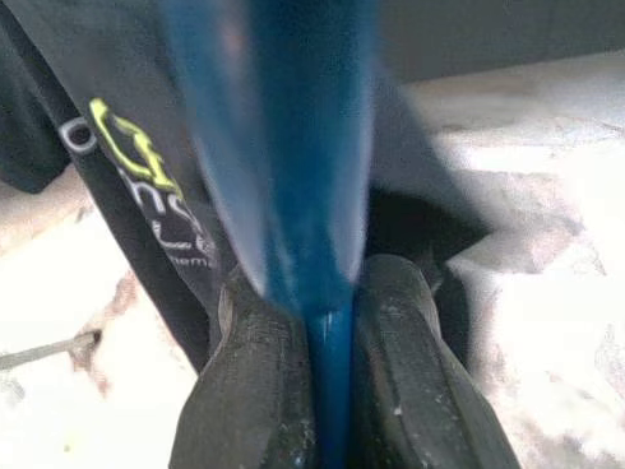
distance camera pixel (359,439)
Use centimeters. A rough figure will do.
7 centimeters
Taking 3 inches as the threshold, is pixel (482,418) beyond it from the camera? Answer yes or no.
no
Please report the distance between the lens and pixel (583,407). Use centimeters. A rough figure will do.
78 centimeters
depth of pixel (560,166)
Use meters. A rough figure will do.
1.13 meters
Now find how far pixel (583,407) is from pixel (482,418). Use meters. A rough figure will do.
0.85 meters
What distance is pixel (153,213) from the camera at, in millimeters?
338 millimeters
